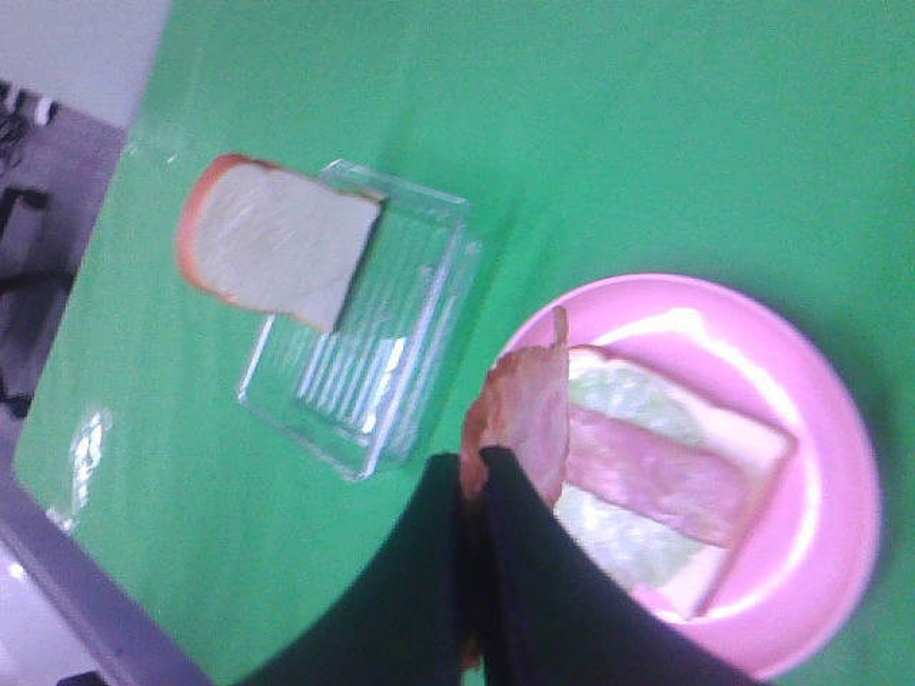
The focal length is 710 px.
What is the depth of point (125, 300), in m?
0.682
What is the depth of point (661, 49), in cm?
44.3
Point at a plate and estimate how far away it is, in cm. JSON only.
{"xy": [795, 582], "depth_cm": 35.0}
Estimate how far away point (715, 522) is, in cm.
35.8
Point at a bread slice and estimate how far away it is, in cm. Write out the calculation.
Location: (272, 239)
Edges: (183, 210), (355, 268)
Apparent size = √((355 − 183)² + (268 − 210)²) = 182 px
Physical size ≈ 13.0 cm
Depth = focal length × physical size ÷ apparent size = 710 × 13.0 ÷ 182 = 50.7 cm
